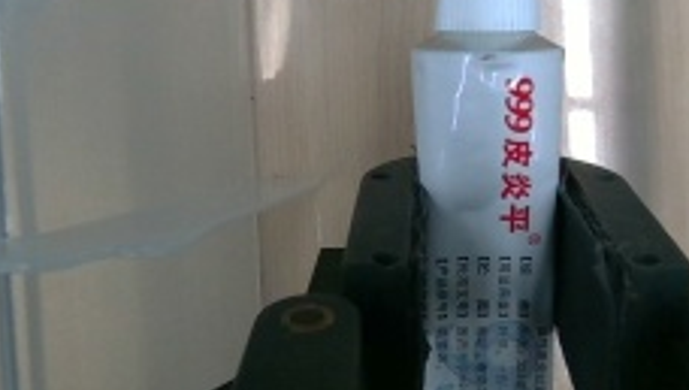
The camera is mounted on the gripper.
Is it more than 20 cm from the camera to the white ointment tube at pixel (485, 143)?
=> No.
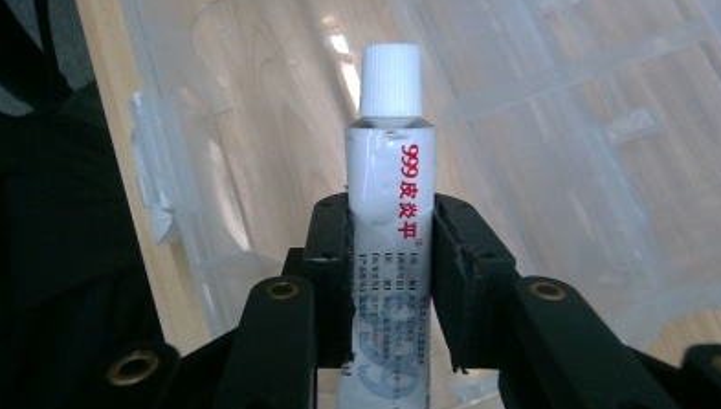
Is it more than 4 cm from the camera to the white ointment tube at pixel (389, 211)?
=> Yes.
